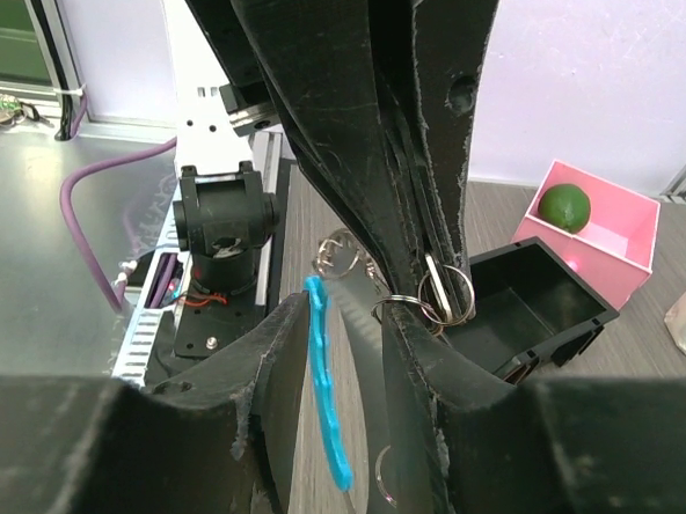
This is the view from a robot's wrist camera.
Is the black bin seen at (539,314) inside 85 cm of the manipulator's finger tips?
=> yes
